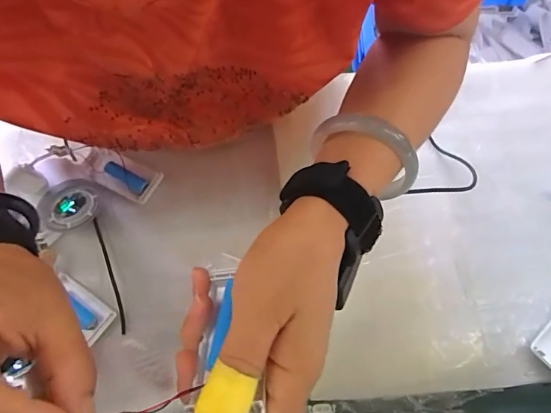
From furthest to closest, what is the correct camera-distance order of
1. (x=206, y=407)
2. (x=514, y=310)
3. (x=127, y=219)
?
(x=127, y=219)
(x=514, y=310)
(x=206, y=407)

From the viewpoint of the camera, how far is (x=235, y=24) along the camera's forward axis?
0.791 ft

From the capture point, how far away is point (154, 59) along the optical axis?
245 mm

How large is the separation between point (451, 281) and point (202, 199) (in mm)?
269

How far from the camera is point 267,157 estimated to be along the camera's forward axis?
1.555 ft

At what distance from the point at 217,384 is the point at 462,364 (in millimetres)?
262

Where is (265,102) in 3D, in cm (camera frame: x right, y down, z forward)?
(-0.6, -6.9, 28.5)

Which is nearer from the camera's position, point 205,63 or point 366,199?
point 366,199

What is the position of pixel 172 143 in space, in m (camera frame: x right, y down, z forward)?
(-0.071, -0.045, 0.310)

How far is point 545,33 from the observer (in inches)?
29.96

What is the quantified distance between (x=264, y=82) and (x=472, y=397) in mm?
324

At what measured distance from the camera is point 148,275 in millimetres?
446

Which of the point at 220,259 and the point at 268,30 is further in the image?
the point at 220,259

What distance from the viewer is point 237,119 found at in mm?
303

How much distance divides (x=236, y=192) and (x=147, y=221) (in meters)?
0.10

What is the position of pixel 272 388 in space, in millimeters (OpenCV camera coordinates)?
(-1, 86, 205)

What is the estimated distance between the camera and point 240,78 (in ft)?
0.91

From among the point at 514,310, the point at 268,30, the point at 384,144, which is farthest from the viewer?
the point at 514,310

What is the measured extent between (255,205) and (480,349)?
25.6 cm

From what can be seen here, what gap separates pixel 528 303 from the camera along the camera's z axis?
386mm

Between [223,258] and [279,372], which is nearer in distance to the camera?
[279,372]

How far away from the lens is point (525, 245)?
16.07 inches
